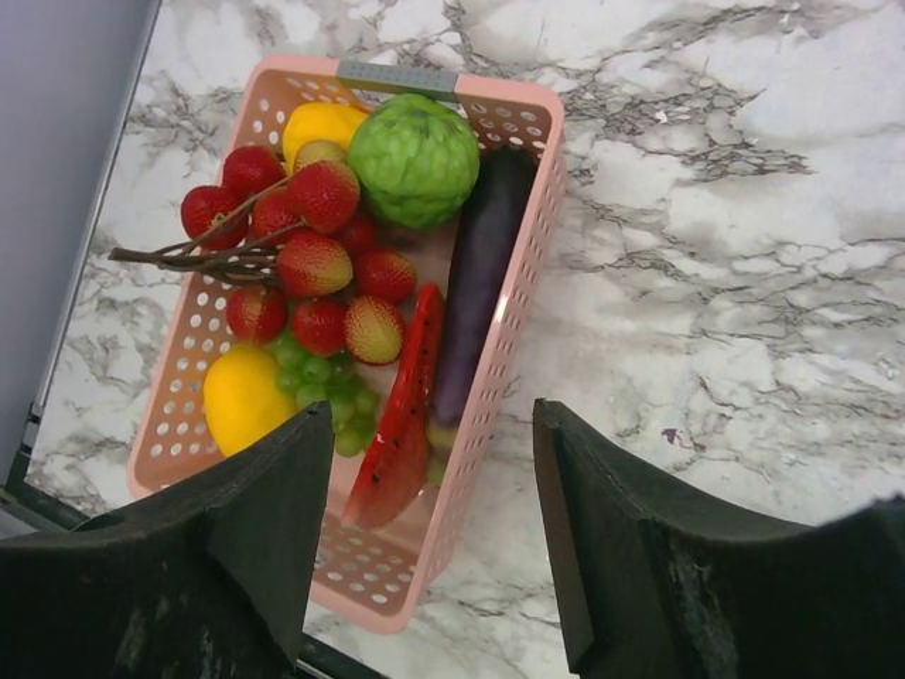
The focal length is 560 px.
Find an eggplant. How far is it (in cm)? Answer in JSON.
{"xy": [474, 283], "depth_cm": 32.2}
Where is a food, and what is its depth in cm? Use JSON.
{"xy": [317, 269], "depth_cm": 29.2}
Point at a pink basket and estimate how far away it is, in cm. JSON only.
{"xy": [530, 212], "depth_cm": 27.8}
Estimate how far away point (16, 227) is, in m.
0.494
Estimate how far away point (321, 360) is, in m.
0.349
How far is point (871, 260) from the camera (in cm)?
29.9
